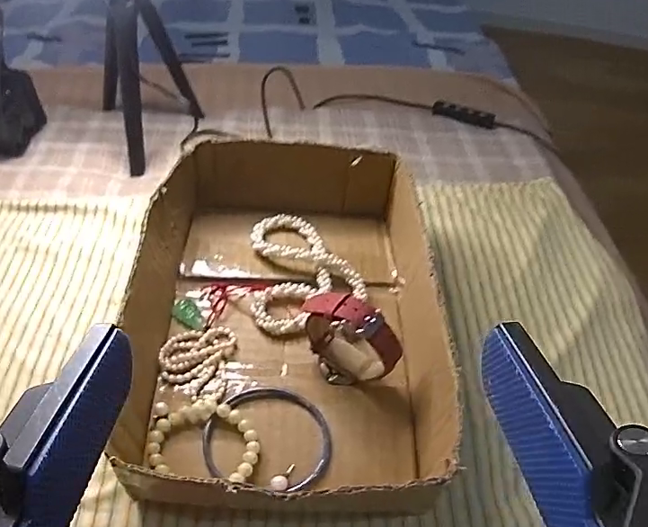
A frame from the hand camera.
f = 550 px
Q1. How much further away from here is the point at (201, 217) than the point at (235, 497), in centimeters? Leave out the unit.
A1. 18.5

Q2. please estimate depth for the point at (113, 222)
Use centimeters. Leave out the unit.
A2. 41.6

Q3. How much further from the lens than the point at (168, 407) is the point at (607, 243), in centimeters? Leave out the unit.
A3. 14.6

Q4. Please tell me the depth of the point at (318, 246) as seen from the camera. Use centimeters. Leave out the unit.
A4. 39.8

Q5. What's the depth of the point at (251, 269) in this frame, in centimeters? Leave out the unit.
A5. 38.8

